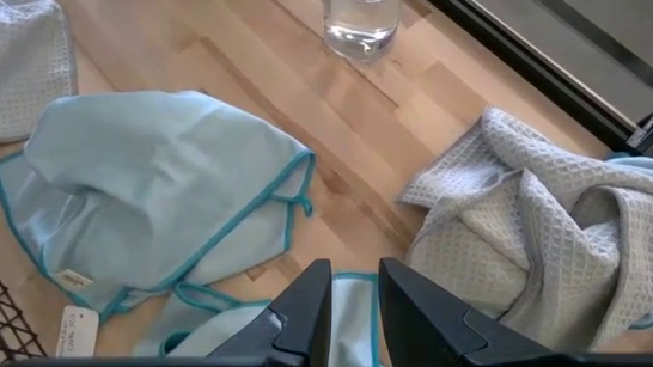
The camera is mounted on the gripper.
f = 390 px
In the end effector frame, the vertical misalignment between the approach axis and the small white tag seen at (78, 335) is 16.9cm down.
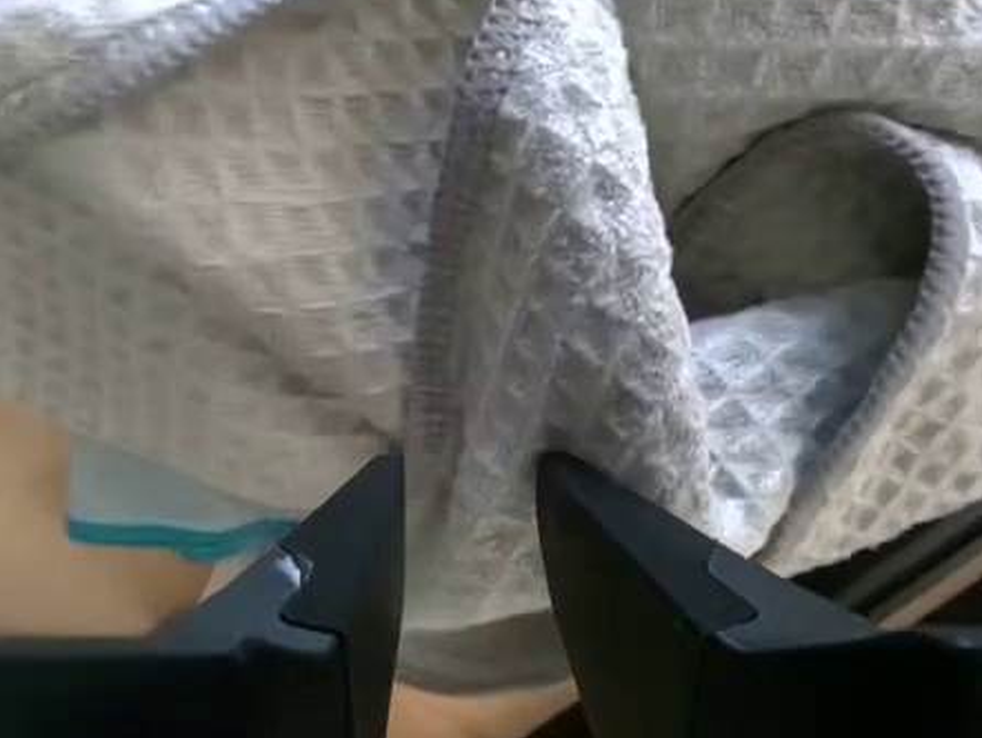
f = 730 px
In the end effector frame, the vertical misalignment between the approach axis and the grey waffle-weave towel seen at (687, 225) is 3.6cm up.
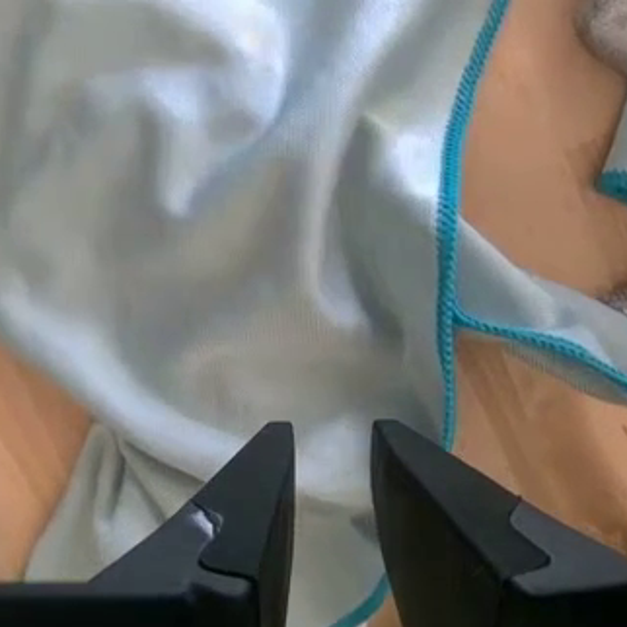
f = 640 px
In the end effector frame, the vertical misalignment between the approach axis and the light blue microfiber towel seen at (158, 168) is 4.0cm up.
